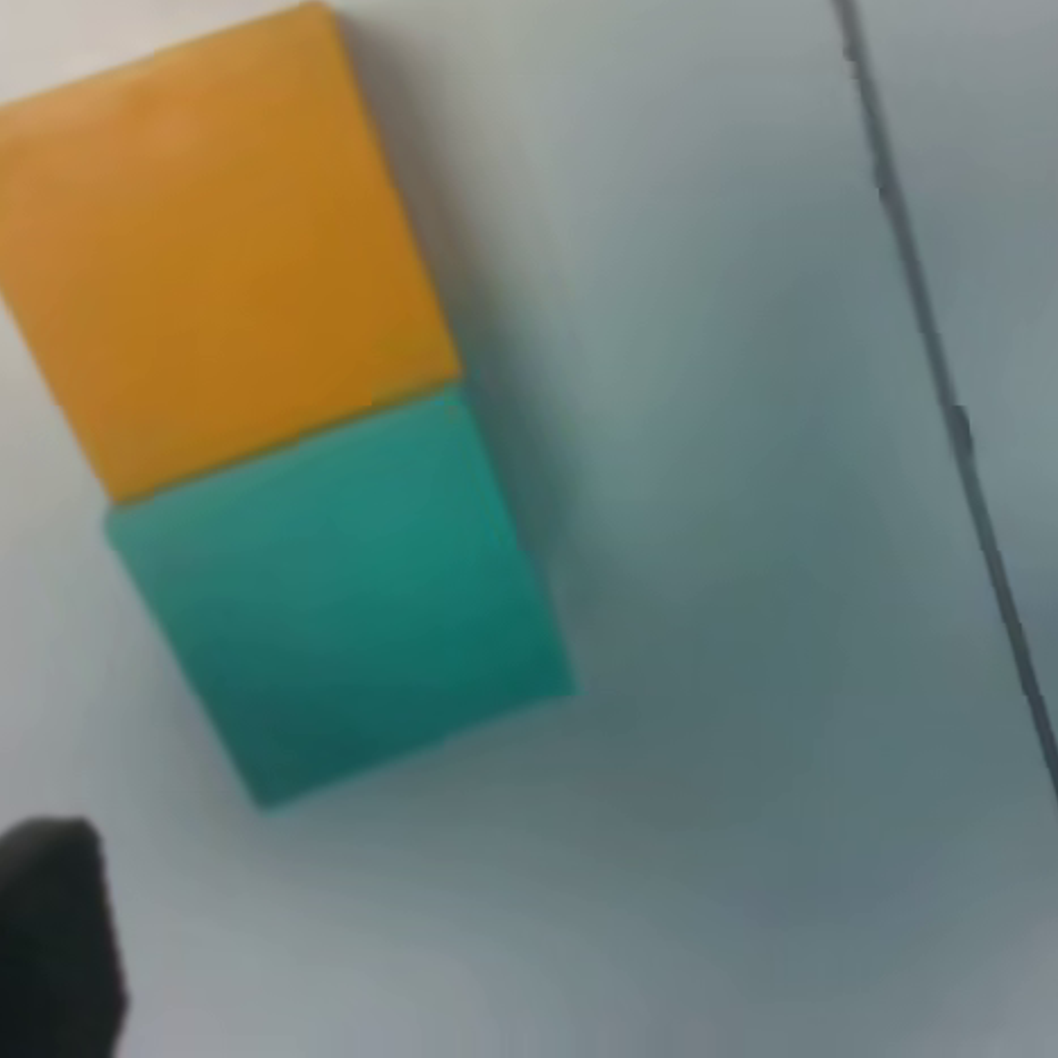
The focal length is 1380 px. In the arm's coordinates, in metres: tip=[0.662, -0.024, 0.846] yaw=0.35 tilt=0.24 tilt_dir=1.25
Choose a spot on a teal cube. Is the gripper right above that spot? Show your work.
Teal cube: pixel (340, 587)
Going straight down, the gripper lands at: (536, 670)
Offset right in the picture: about -0.023 m
Offset up in the picture: about 0.013 m
Picture right, in the arm's axes = (cos(yaw), sin(yaw)) = (cos(0.35), sin(0.35)) = (0.939, 0.343)
Picture up, in the arm's axes = (-sin(yaw), cos(yaw)) = (-0.343, 0.939)
Move = offset right * picture right + offset up * picture up = -0.023 * (0.939, 0.343) + 0.013 * (-0.343, 0.939) = (-0.026, 0.004) m
New position = tip + move = (0.662, -0.024) + (-0.026, 0.004) = (0.636, -0.020) m
Length of the move = sqrt((-0.026)^2 + 0.004^2) = 0.026 m
Lined up (within 0.02 m)? 0.026 >= 0.02, so no
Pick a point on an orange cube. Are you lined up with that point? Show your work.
Orange cube: pixel (189, 225)
Going straight down, the gripper lands at: (536, 670)
Offset right in the picture: about -0.037 m
Offset up in the picture: about 0.054 m
Picture right, in the arm's axes = (cos(yaw), sin(yaw)) = (cos(0.35), sin(0.35)) = (0.939, 0.343)
Picture up, in the arm's axes = (-sin(yaw), cos(yaw)) = (-0.343, 0.939)
Move = offset right * picture right + offset up * picture up = -0.037 * (0.939, 0.343) + 0.054 * (-0.343, 0.939) = (-0.053, 0.038) m
New position = tip + move = (0.662, -0.024) + (-0.053, 0.038) = (0.609, 0.014) m
Length of the move = sqrt((-0.053)^2 + 0.038^2) = 0.065 m
Lined up (within 0.02 m)? 0.065 >= 0.02, so no
